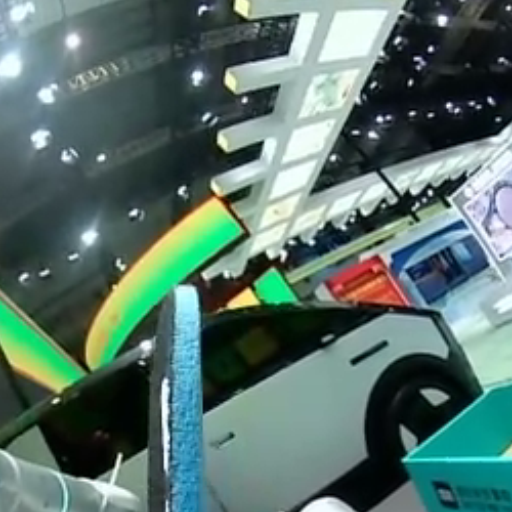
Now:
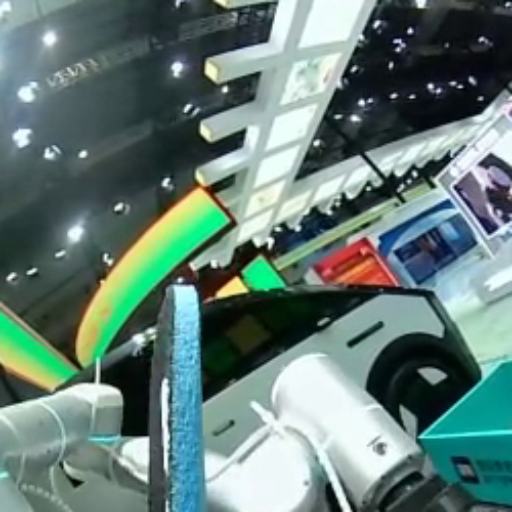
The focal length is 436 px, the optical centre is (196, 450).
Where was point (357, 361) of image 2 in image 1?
[359, 379]
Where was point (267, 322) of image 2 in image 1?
[275, 335]
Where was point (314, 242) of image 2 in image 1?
[327, 257]
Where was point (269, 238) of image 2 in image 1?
[282, 251]
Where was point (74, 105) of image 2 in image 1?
[94, 109]
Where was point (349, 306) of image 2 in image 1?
[355, 323]
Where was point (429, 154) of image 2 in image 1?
[445, 173]
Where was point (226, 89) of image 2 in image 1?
[245, 99]
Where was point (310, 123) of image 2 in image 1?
[327, 138]
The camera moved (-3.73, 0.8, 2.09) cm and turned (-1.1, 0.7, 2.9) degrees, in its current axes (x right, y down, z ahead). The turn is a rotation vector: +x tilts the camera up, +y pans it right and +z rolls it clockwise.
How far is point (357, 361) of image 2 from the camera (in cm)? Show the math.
Same point in image 1: (359, 379)
Lens distortion: too large to triangulate
Depth by eye ≈ 271.3 cm
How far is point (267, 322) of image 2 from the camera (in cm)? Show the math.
Same point in image 1: (275, 335)
Lens distortion: small
Corrected for the turn = (275, 335) rotated by (1.1, -0.7, -2.9) degrees = (264, 323)
Parallax in x = 264 − 267 = -3 px, too small to triangulate
Depth by eye ≈ 273.3 cm
